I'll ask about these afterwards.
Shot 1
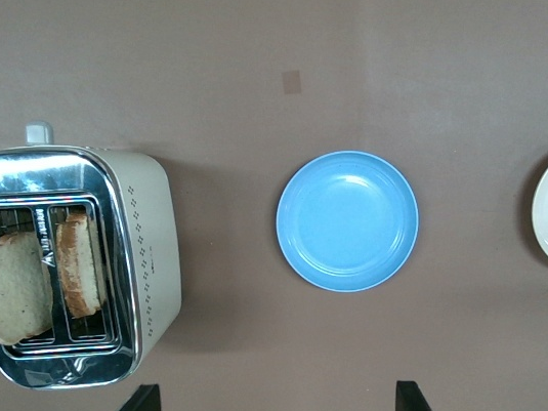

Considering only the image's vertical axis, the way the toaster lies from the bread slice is up.
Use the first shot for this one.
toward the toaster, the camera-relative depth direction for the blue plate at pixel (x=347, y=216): closer
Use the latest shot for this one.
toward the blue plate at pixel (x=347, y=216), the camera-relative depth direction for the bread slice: farther
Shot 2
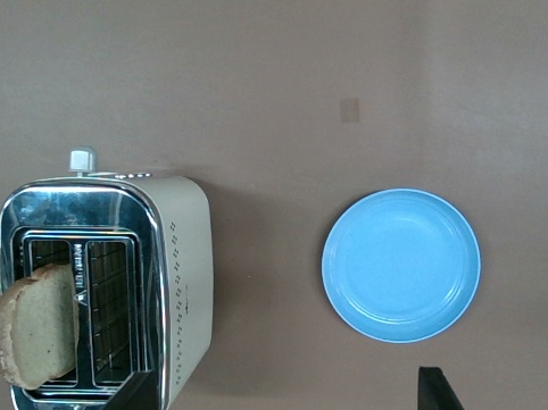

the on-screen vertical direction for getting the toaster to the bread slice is down
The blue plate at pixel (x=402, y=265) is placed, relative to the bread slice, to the right in this shot.
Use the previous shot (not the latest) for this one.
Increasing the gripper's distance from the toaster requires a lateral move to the right.
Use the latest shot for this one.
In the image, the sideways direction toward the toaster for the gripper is left.
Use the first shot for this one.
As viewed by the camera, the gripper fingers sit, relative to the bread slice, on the right.
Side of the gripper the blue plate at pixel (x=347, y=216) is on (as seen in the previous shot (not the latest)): right
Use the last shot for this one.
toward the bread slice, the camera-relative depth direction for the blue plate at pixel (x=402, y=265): closer
